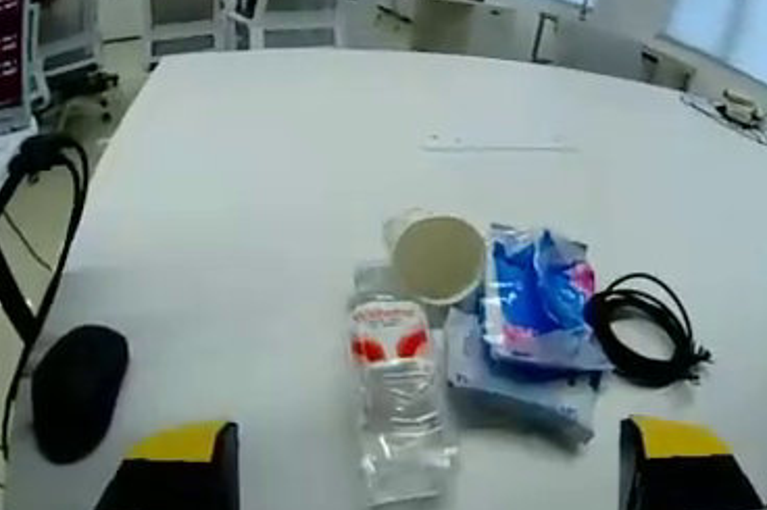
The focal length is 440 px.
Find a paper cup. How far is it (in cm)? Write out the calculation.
Pixel: (438, 252)
Endpoints: (390, 258), (484, 258)
Size in pixels = 484 - 390 = 94 px
Physical size ~ 7.1 cm
Distance from the camera = focal length * physical size / size in pixels = 440 * 7.1 / 94 = 33.2 cm
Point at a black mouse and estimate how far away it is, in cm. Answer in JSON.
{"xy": [80, 373], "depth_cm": 20.5}
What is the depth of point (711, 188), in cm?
70.5
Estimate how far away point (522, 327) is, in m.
0.317
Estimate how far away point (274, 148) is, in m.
0.540
